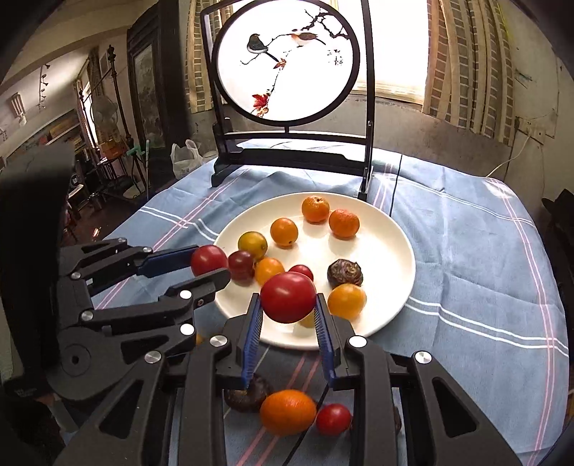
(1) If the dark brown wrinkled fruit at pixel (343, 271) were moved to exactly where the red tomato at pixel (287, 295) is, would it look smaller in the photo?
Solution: No
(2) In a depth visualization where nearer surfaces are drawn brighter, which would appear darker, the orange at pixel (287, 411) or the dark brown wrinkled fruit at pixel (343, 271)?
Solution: The dark brown wrinkled fruit
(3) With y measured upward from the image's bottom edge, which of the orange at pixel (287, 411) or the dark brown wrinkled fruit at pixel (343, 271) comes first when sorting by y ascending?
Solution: The orange
